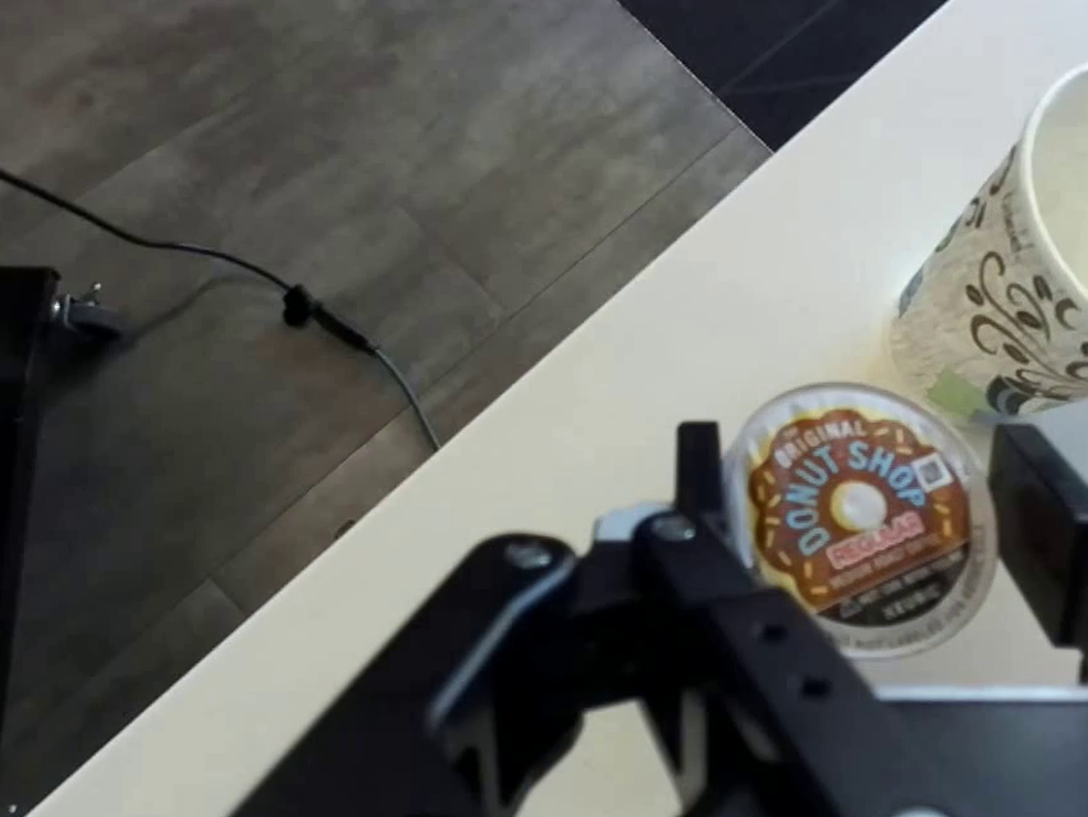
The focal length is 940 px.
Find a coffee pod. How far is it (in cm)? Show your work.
Pixel: (860, 510)
Opposite edges: (757, 411), (974, 611)
Apparent size = √((974 - 757)² + (611 - 411)²) = 295 px
Actual size ≈ 5.0 cm
Distance = focal length · actual size / apparent size = 940 · 5.0 / 295 = 15.9 cm
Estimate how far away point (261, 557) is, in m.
1.07
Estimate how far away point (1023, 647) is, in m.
0.31
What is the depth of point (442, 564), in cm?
27.7
